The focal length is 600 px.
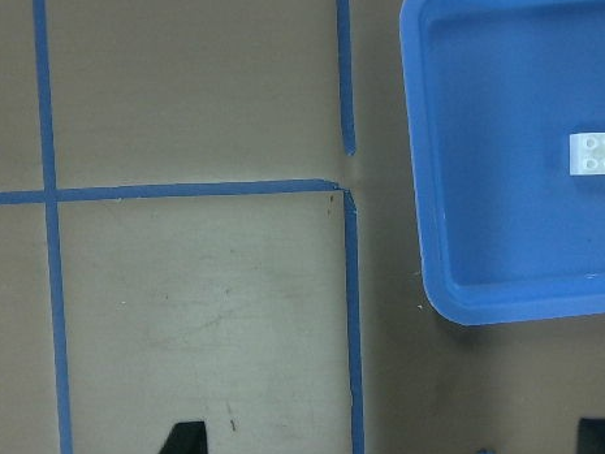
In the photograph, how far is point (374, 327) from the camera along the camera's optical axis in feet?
1.62

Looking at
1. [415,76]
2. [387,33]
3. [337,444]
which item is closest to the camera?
[415,76]

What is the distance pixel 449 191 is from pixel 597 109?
0.13 meters

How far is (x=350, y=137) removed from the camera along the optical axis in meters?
0.48

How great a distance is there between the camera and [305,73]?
0.48m

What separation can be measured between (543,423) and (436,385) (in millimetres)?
94

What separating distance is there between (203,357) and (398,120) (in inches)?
9.86

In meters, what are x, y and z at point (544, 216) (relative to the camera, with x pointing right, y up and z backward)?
(0.194, 0.008, -0.473)

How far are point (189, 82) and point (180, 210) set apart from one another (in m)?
0.10

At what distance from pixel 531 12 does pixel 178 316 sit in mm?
374

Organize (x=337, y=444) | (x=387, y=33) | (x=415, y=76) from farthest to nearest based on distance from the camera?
(x=337, y=444) > (x=387, y=33) > (x=415, y=76)

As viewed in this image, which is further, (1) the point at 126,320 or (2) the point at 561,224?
(1) the point at 126,320

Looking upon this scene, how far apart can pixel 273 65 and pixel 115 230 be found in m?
0.19

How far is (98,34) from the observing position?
19.32 inches

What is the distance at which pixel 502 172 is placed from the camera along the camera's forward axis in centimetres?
47.2

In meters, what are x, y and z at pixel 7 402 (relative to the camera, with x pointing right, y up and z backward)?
(-0.244, -0.145, -0.523)

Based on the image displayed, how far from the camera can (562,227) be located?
18.59 inches

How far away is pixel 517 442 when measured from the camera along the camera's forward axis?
1.613 ft

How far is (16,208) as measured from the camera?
0.51 m

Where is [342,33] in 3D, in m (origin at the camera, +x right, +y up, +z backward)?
(0.032, 0.154, -0.475)

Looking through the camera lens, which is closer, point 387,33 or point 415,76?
point 415,76

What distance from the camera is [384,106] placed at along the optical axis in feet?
1.56
